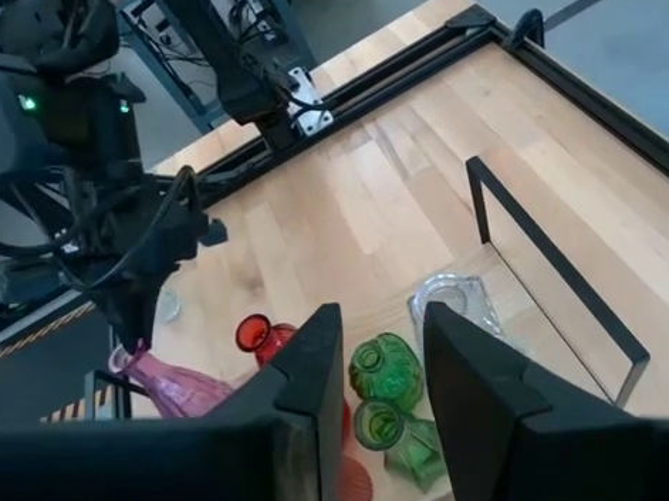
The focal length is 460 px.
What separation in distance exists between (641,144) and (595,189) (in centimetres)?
7.5

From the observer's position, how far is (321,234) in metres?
0.648

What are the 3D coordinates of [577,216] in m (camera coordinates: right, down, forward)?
(0.275, -0.039, 0.520)

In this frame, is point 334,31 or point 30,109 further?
point 334,31

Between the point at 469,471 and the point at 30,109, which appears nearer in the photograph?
the point at 469,471

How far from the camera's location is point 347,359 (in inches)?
19.15

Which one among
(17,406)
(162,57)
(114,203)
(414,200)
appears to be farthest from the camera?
(162,57)

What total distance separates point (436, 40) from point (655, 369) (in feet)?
1.907

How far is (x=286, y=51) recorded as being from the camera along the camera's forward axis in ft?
7.136

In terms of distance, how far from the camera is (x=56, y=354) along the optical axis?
0.724 m

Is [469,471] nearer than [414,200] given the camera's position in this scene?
Yes

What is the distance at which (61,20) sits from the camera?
0.294 metres

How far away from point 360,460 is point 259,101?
485 millimetres

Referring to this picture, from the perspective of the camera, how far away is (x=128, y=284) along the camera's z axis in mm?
331

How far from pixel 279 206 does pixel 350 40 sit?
1947 millimetres

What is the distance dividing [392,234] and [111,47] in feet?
1.276

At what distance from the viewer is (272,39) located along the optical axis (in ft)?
7.258

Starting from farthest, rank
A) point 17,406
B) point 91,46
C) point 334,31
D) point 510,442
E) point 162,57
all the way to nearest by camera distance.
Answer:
point 334,31
point 162,57
point 17,406
point 91,46
point 510,442

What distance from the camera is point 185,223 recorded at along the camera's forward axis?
0.320 m

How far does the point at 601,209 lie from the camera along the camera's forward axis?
0.513m

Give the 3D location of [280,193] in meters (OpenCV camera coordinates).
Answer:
(-0.085, -0.090, 0.724)

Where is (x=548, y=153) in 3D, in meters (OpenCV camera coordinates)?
(0.270, -0.122, 0.578)

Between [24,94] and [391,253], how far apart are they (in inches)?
16.68
